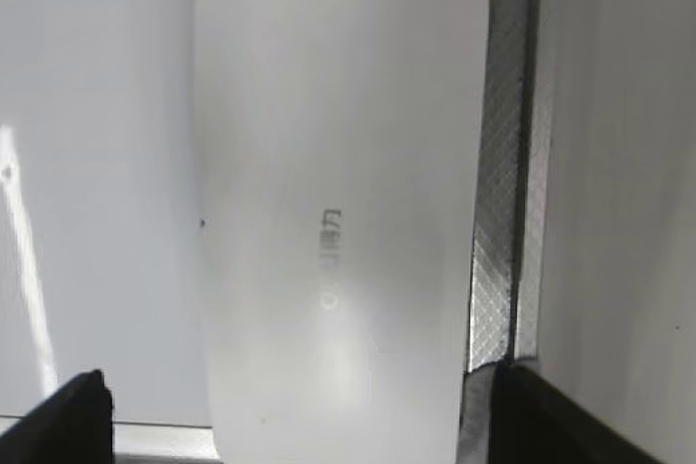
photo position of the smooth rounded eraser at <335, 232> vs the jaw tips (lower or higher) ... higher
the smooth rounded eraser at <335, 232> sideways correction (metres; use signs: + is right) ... 0.01
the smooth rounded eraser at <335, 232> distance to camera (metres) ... 0.15
